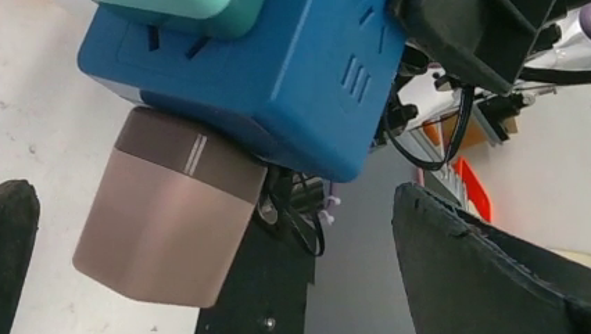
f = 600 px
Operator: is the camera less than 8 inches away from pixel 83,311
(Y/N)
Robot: N
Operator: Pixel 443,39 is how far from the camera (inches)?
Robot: 6.8 inches from the camera.
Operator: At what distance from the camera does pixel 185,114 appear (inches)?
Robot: Close to 5.5 inches.
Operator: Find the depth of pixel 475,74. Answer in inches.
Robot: Pixel 475,74 sits about 7.9 inches away.
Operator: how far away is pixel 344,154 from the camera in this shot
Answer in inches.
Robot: It's about 6.1 inches away.
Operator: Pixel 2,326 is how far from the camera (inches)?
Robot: That's 4.9 inches.
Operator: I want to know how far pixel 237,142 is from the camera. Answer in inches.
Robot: Roughly 5.8 inches from the viewpoint.
